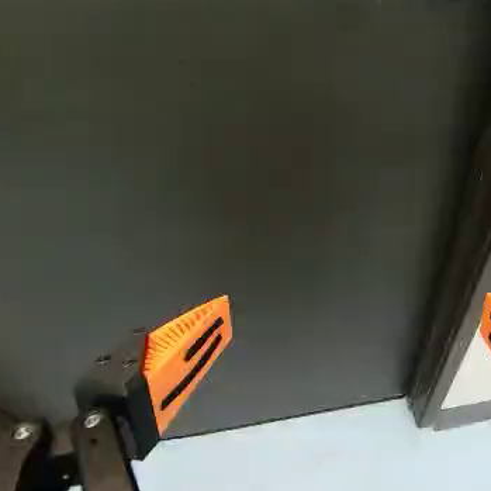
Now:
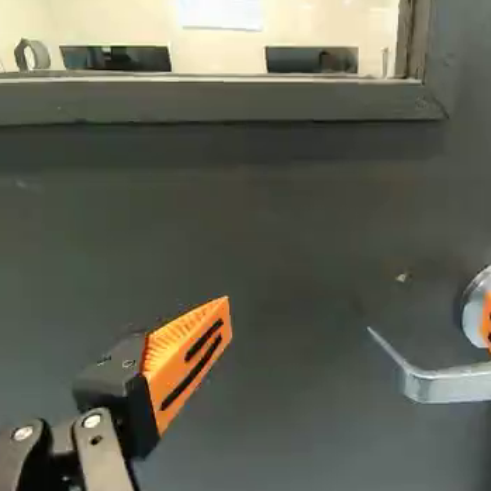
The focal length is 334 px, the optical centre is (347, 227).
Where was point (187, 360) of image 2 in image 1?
on the gripper
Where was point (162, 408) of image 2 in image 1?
on the gripper
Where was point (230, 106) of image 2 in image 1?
out of view
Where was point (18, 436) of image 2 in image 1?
on the gripper
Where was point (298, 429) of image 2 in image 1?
[292, 70]
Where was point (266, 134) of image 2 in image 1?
out of view
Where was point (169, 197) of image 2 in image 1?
out of view
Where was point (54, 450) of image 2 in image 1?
on the gripper
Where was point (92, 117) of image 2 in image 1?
out of view
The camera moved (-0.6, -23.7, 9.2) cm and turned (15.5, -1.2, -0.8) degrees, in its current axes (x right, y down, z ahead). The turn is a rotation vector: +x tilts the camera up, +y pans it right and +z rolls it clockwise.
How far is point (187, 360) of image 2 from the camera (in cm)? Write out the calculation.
Match in image 1: it moves with the camera, so can't triangulate
Depth ≈ 14.4 cm
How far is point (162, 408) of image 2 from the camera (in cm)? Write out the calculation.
Match in image 1: it moves with the camera, so can't triangulate
Depth ≈ 12.6 cm
